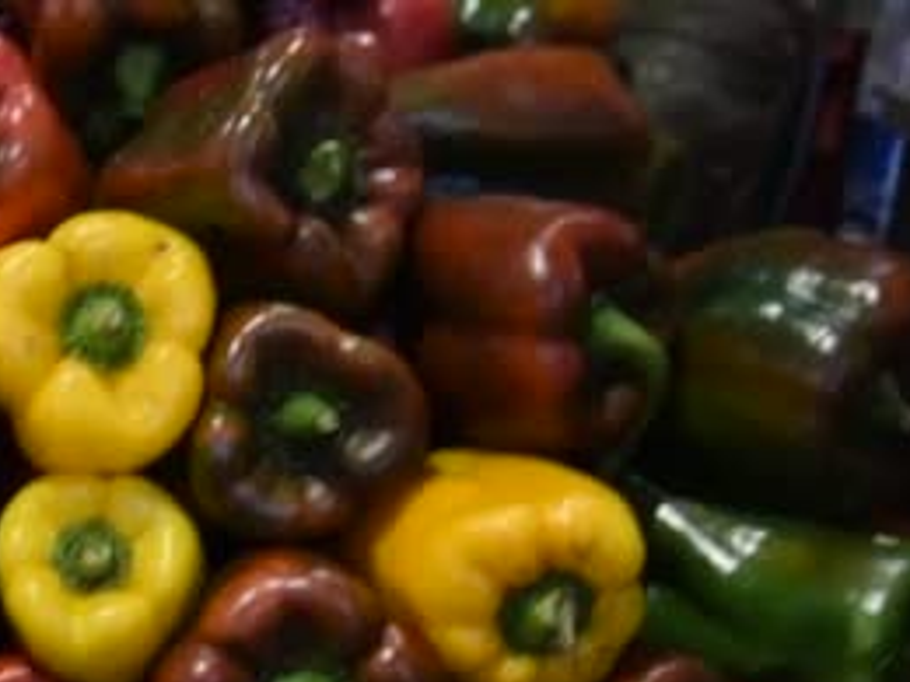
Q1. Not the length, the width: how wide is the yellow bell pepper near (512,571) in metres?
A1. 0.083 m

Q2. Depth estimate for the yellow bell pepper near (512,571), please. Measure in metres.
A2. 1.166 m

